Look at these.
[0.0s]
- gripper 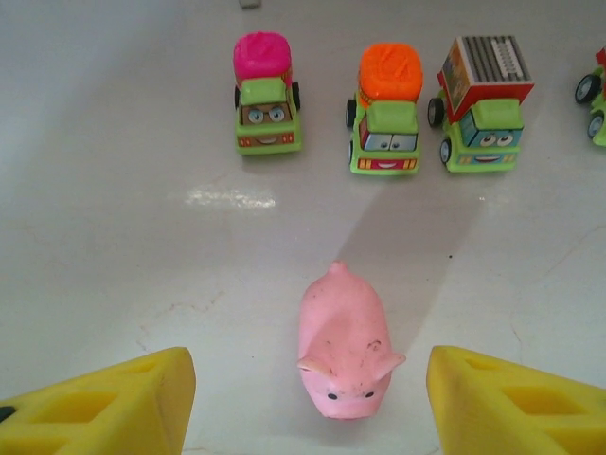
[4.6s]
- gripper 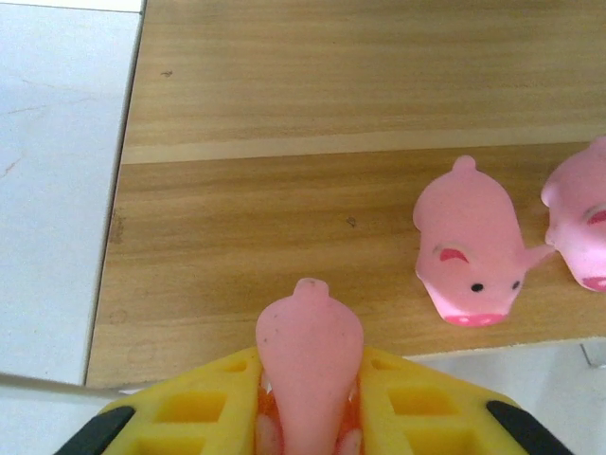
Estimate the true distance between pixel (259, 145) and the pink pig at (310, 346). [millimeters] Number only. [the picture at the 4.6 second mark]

93

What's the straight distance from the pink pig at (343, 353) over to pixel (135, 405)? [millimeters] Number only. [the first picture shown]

64

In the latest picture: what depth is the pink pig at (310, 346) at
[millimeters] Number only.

76

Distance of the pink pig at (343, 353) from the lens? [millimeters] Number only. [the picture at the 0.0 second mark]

113

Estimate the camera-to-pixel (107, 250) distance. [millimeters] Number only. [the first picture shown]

156

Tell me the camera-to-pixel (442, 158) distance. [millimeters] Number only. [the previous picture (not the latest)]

170

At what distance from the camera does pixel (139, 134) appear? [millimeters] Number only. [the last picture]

147

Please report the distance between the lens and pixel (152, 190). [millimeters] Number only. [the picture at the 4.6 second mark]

135

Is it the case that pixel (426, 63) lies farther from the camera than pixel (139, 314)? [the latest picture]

yes

